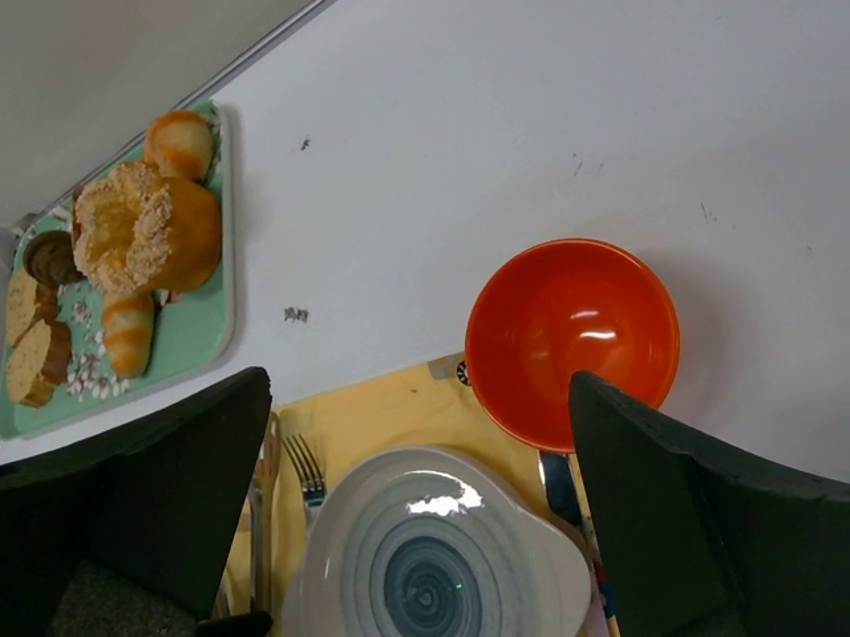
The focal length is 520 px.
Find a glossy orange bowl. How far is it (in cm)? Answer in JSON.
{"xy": [574, 305], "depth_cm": 29.3}
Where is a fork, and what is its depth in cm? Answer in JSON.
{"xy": [311, 478], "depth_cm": 40.0}
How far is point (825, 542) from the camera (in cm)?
4.8
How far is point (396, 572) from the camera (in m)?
0.34
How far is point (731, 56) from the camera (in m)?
0.31
